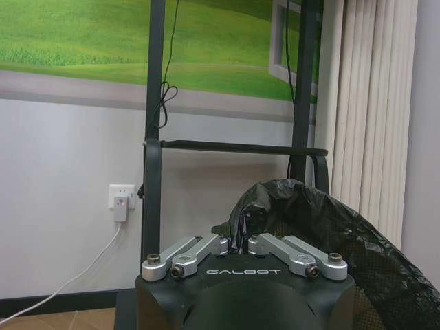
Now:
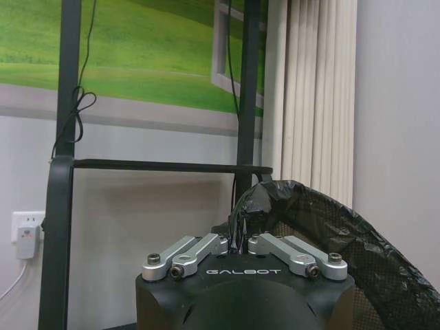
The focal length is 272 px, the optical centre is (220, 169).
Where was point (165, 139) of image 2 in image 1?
[228, 125]
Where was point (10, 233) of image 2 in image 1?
[107, 201]
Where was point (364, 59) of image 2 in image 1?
[424, 42]
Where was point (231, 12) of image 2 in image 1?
[289, 6]
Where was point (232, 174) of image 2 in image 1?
[287, 156]
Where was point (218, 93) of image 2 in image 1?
[275, 83]
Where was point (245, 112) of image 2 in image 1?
[301, 100]
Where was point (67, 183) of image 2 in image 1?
[159, 161]
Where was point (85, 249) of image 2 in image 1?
[162, 217]
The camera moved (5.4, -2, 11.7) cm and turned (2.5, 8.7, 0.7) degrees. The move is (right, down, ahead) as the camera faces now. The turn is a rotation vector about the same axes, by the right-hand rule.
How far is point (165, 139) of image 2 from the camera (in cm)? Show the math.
Same point in image 1: (228, 125)
Lens distortion: small
Without the rotation = (228, 125) rotated by (-2.5, -8.7, -0.7) degrees = (186, 137)
Shift in x = 186 - 165 = 21 px
Pixels from centre = 186 - 220 = -34 px
Depth = (focal length × move right - pixels from centre × move ahead) / shift = (272 × 5.4 - (-34) × 11.7) / 21 = (1468.8 - (-397.8)) / 21 = 1866.6 / 21 = 88.9 cm
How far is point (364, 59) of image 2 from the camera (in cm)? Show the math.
Same point in image 1: (424, 42)
Lens distortion: small
Without the rotation = (424, 42) rotated by (-2.5, -8.7, -0.7) degrees = (361, 65)
Shift in y = 65 - 59 = 6 px, too small to triangulate
Estimated depth ≈ 103.3 cm
